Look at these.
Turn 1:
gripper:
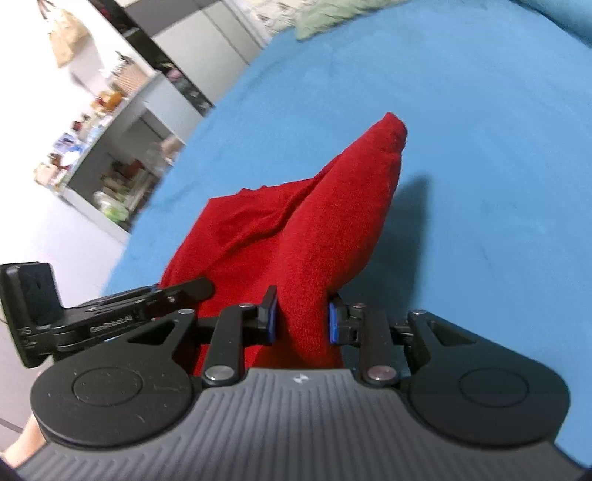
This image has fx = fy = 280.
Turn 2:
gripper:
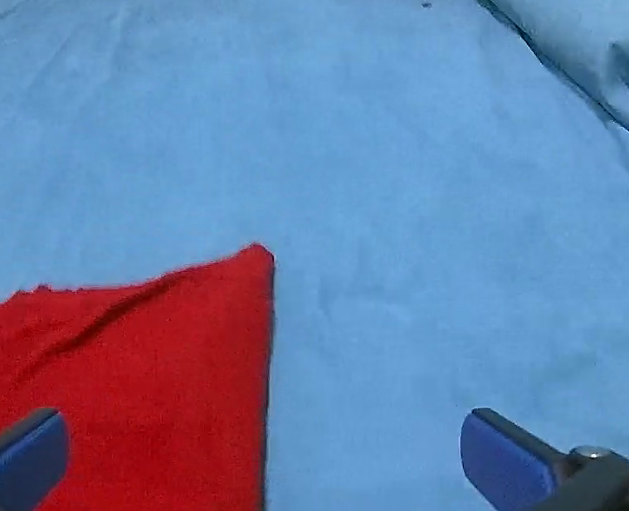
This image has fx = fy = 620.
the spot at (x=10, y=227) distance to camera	54.1 cm
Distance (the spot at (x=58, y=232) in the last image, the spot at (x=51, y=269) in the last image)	5.7 cm
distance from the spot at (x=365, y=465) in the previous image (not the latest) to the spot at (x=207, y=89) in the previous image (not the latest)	151.1 cm
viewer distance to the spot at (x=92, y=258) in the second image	50.1 cm
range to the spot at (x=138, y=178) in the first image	113.6 cm
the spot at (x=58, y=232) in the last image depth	53.4 cm
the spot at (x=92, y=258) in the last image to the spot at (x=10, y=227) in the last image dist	11.5 cm
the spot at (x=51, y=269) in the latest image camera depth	49.0 cm
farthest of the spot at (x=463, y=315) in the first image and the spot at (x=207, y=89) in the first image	the spot at (x=207, y=89) in the first image
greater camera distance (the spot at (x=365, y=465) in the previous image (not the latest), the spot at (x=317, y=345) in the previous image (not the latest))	the spot at (x=317, y=345) in the previous image (not the latest)
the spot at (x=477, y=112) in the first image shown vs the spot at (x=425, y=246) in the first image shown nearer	the spot at (x=425, y=246) in the first image shown
